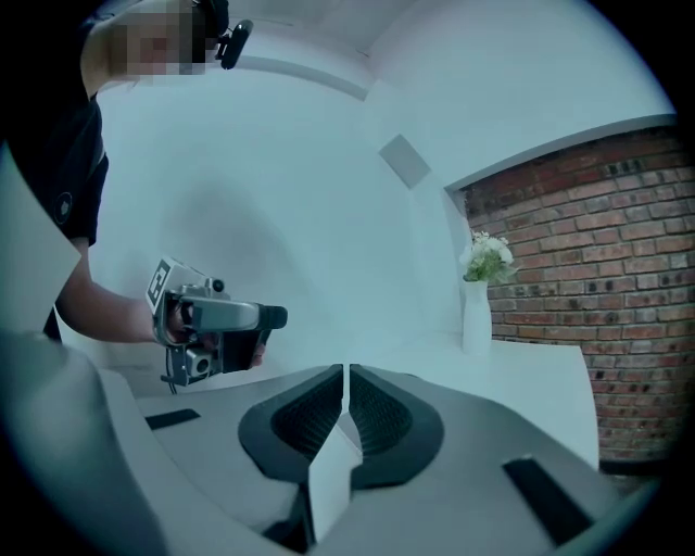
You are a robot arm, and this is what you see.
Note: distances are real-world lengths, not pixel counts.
est. distance the point at (x=369, y=155) to the point at (x=332, y=323) - 70.1 centimetres
est. distance the point at (x=440, y=217) to the point at (x=215, y=238) - 78.9 centimetres
est. distance the point at (x=402, y=155) to the point at (x=332, y=223) - 45.3 centimetres
depth reading for the point at (x=440, y=217) - 60.8 centimetres
the point at (x=332, y=223) distance from viewpoint - 51.4 centimetres
camera-to-point at (x=332, y=323) distance - 48.9 centimetres
